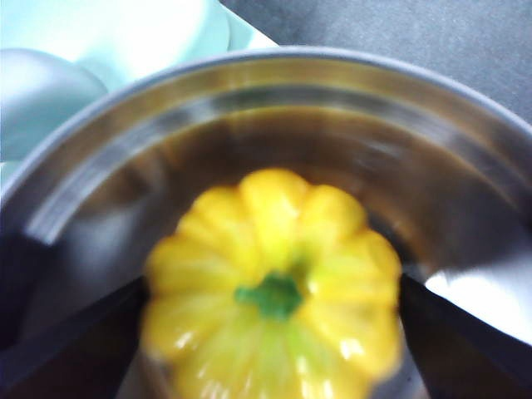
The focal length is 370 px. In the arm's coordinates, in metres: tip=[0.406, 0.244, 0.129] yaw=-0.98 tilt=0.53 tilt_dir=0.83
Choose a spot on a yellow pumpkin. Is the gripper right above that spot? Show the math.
Yellow pumpkin: at (274, 287)
Going straight down, the gripper lands at: (275, 288)
Offset right in the picture ~ 0.004 m
Offset up in the picture ~ 0.004 m
Picture right, in the arm's axes = (cos(yaw), sin(yaw)) = (cos(-0.98), sin(-0.98)) = (0.557, -0.830)
Picture up, in the arm's axes = (-sin(yaw), cos(yaw)) = (0.830, 0.557)
Move = offset right * picture right + offset up * picture up = 0.004 * (0.557, -0.830) + 0.004 * (0.830, 0.557) = (0.006, -0.001) m
Target = tip + move = (0.406, 0.244) + (0.006, -0.001) = (0.412, 0.243) m
Distance to move = sqrt(0.006**2 + (-0.001)**2) = 0.006 m
Lined up (within 0.02 m)? 0.006 < 0.02, so yes
